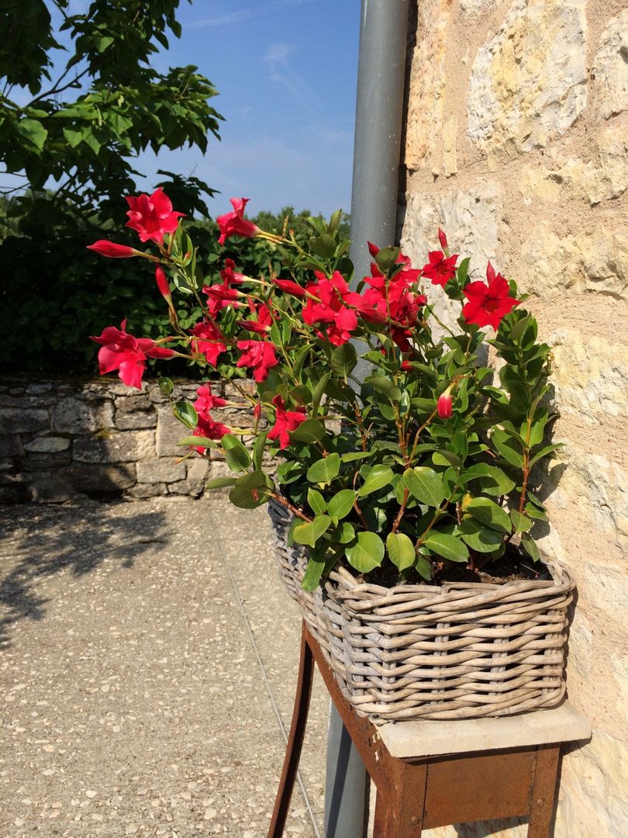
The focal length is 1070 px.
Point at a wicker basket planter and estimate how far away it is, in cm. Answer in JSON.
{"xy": [435, 639], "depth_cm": 100.0}
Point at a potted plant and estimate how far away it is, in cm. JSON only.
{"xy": [379, 458], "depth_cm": 111.5}
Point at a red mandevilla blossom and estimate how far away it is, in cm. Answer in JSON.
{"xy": [126, 354], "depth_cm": 110.9}
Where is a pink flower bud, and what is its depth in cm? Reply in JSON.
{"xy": [113, 250], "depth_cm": 112.8}
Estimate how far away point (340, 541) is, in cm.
103.7
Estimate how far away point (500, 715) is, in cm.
104.6
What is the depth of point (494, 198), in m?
1.19
